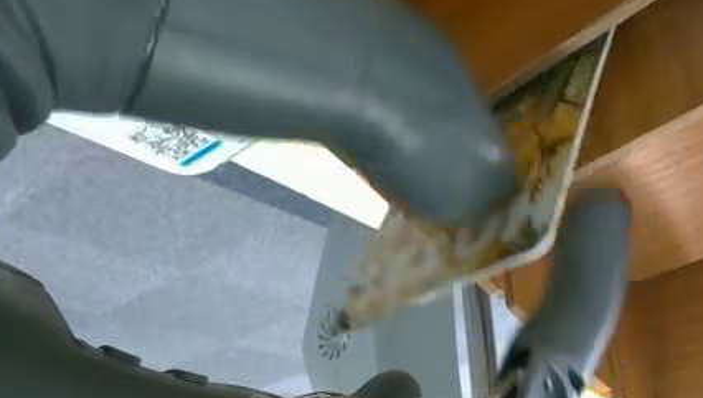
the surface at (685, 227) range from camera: 215mm
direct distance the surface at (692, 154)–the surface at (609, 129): 64mm
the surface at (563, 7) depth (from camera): 136mm
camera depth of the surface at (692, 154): 194mm
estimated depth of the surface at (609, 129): 148mm
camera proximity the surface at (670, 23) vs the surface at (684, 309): The surface at (670, 23)
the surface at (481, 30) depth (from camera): 154mm
